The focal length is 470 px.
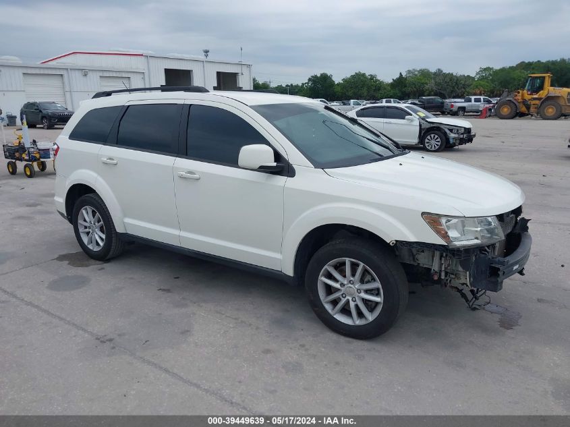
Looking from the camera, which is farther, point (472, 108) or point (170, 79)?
point (170, 79)

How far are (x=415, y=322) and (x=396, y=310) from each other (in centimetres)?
66

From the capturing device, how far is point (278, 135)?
3.89 metres

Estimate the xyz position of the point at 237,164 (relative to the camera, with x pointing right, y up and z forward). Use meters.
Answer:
(-0.41, 0.42, 4.02)

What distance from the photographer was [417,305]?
4.23 metres

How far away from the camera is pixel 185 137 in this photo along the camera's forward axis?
4375mm

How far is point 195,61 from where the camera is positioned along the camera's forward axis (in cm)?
4800

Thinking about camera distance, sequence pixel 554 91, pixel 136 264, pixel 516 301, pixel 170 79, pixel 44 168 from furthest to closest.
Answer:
1. pixel 170 79
2. pixel 554 91
3. pixel 44 168
4. pixel 136 264
5. pixel 516 301

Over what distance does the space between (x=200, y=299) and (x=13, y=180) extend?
8.59 meters

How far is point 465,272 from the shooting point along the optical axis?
3.29 metres

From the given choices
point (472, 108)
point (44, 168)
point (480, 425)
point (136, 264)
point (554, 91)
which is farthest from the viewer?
point (472, 108)

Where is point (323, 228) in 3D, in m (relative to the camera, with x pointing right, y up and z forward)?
(0.30, -0.12, 3.67)

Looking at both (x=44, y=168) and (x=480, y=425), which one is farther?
(x=44, y=168)

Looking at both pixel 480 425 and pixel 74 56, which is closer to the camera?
pixel 480 425

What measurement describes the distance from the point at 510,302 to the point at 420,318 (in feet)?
3.19

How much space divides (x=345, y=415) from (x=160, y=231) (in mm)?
2613

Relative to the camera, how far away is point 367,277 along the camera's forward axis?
3.51 metres

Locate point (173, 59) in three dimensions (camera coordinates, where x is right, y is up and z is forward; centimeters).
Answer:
(-1096, 1521, 4600)

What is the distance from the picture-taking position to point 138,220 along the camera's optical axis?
15.7 ft

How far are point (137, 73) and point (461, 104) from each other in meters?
29.3

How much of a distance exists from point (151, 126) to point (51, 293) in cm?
188

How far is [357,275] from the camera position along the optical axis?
3504mm

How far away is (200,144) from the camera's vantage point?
4.29 metres
